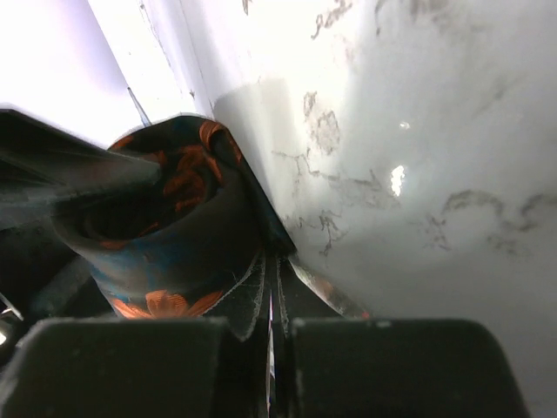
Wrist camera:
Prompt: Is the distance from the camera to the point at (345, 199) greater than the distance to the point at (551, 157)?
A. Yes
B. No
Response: A. Yes

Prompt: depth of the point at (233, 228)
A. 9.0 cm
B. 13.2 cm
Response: B. 13.2 cm

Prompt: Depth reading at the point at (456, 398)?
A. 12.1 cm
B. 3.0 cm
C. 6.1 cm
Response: B. 3.0 cm

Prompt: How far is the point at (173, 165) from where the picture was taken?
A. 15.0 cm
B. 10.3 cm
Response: A. 15.0 cm

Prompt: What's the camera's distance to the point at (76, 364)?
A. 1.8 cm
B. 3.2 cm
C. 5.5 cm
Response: B. 3.2 cm

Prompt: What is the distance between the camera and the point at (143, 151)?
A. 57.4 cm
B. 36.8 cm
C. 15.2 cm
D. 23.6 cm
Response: C. 15.2 cm

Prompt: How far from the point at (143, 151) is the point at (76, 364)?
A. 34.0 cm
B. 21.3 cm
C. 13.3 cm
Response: C. 13.3 cm

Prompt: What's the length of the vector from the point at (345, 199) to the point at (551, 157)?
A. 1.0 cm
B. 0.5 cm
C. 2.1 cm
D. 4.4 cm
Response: D. 4.4 cm

